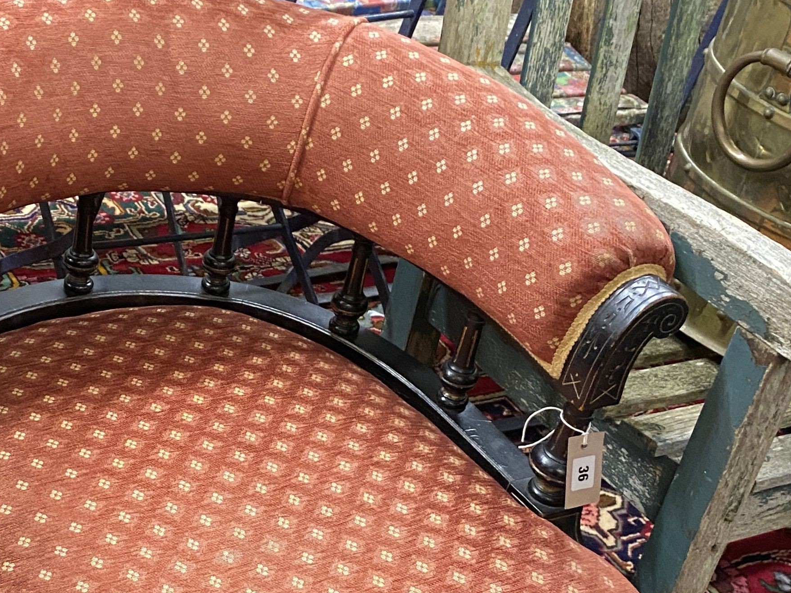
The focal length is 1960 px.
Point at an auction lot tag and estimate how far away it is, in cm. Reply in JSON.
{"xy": [584, 469], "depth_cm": 147.3}
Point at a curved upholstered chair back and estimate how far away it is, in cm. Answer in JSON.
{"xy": [204, 134], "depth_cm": 154.3}
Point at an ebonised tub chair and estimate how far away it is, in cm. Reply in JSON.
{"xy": [213, 458], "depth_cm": 148.1}
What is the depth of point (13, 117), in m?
1.47
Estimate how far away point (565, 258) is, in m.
1.40
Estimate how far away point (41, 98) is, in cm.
148.0
